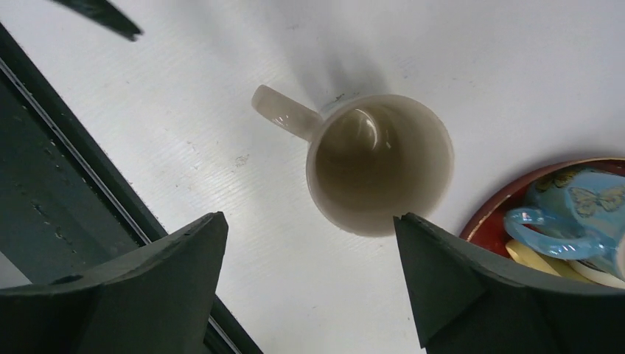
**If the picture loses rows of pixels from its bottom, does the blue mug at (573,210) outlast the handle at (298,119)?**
No.

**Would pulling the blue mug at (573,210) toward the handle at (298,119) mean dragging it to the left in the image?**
Yes.

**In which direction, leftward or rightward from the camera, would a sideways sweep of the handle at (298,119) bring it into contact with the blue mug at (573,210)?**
Rightward.

